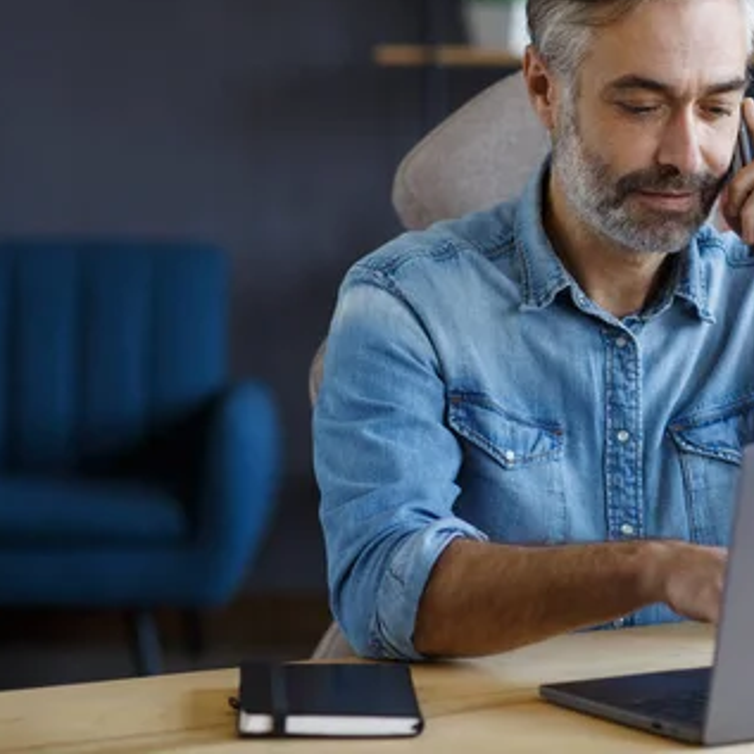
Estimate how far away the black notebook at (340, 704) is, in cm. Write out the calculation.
Endpoints: (235, 700), (418, 700)
Real span ≈ 11.6 cm
Span in pixels = 418 - 235 = 183 px
Focal length ≈ 2240 px
Distance from the camera = focal length * real span / span in pixels = 2240 * 11.6 / 183 = 142.0 cm
